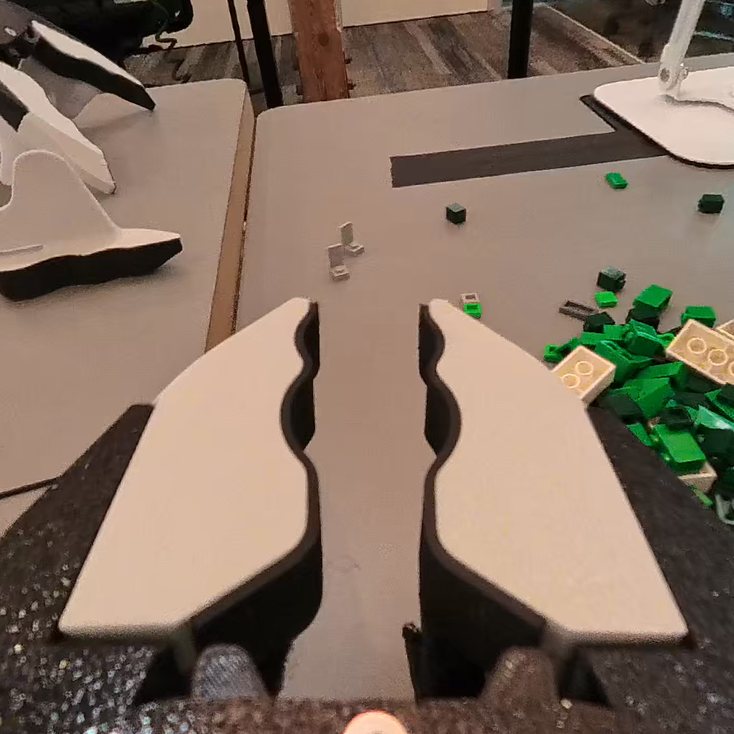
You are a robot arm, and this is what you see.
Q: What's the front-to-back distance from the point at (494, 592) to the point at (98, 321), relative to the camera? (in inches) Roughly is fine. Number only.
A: 7
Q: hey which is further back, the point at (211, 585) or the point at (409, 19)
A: point at (409, 19)
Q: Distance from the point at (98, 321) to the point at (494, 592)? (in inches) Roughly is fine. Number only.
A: 9
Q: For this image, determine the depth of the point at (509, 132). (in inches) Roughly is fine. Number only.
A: 17
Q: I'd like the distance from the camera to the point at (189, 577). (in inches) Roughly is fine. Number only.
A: 3
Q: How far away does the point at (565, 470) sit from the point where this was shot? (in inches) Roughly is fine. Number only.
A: 3
